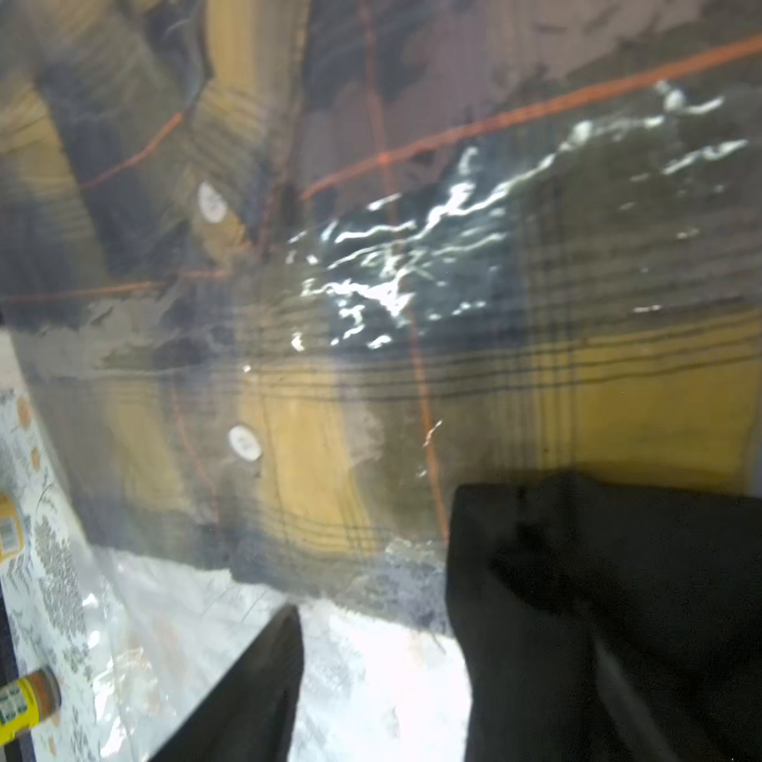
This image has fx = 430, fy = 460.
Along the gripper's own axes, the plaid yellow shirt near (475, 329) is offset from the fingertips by 0.4 inches to the right, 2.2 inches up and 1.1 inches forward.
